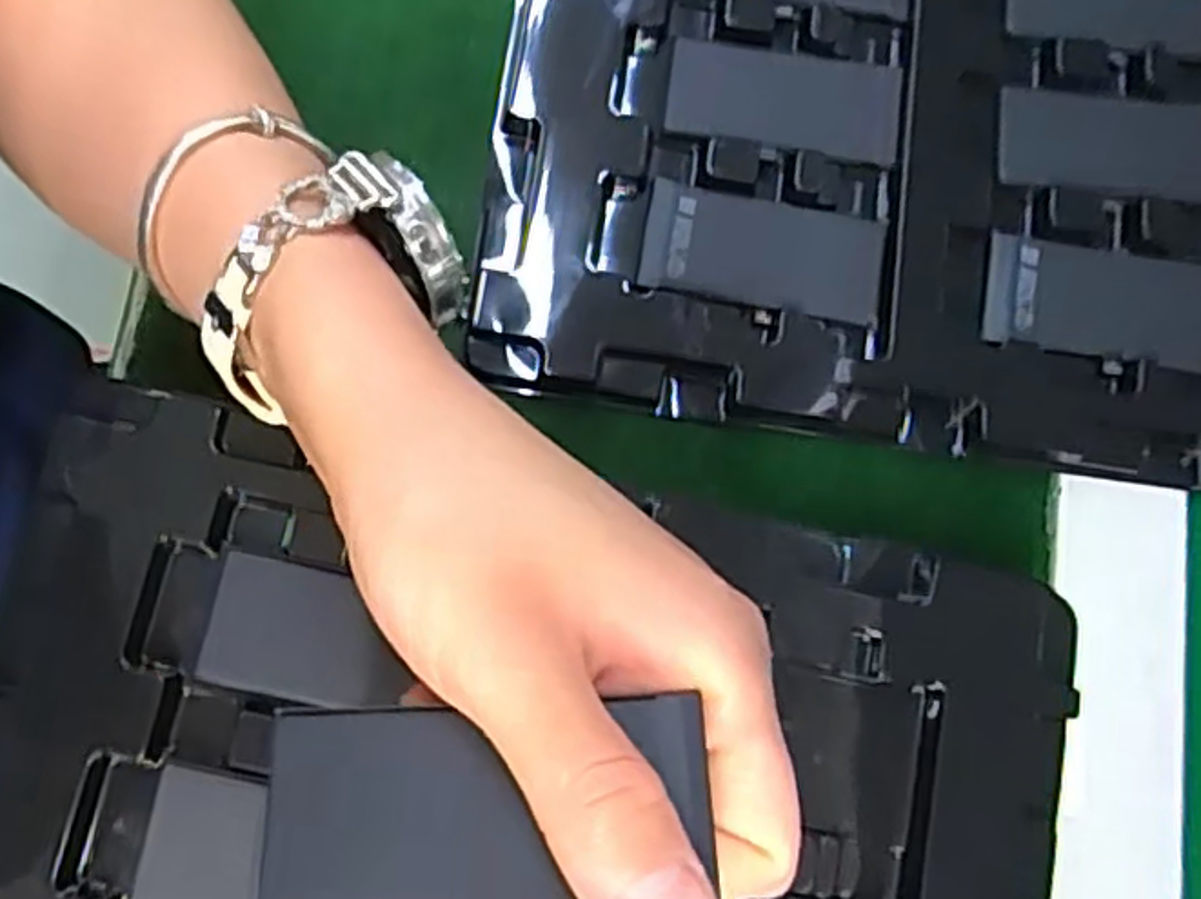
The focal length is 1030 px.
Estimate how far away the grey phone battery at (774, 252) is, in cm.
33.0
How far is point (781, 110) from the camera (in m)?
0.340
